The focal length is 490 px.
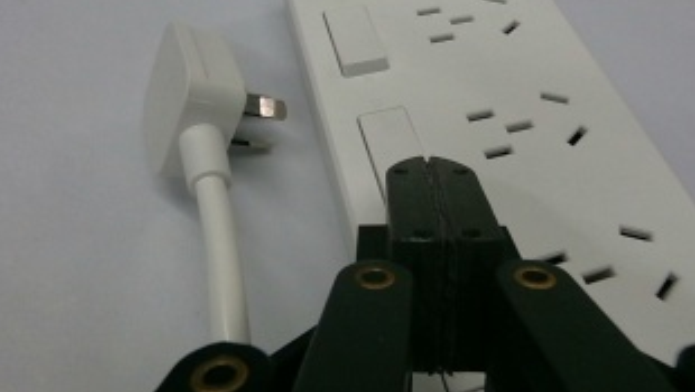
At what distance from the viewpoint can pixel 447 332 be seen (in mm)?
76

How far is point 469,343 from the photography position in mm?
76

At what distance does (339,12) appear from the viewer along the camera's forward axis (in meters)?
0.152

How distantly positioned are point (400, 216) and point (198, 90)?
0.068m

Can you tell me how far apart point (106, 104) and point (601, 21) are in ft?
0.616

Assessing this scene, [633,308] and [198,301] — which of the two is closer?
[633,308]

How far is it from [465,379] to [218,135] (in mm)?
84

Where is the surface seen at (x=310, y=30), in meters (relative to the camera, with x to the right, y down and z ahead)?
(-0.011, -0.052, 0.150)

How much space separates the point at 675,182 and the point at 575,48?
5.1 centimetres

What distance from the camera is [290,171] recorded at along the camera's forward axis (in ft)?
0.506

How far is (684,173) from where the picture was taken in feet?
0.489

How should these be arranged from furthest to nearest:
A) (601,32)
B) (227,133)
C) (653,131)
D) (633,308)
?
1. (601,32)
2. (653,131)
3. (227,133)
4. (633,308)

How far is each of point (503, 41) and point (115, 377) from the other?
141 millimetres

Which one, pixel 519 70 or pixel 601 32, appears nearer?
pixel 519 70

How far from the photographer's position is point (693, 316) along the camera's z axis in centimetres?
10.3

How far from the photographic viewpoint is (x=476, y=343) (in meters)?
0.076

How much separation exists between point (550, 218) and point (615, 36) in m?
0.108

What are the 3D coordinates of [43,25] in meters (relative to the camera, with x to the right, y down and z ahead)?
(-0.114, -0.065, 0.188)

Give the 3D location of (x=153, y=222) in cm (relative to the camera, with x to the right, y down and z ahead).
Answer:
(-5.6, 0.8, 14.7)

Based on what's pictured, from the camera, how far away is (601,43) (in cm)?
17.7

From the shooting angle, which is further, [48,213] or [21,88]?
[21,88]

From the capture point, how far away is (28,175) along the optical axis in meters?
0.156

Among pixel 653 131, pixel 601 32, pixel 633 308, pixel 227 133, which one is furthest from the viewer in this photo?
pixel 601 32
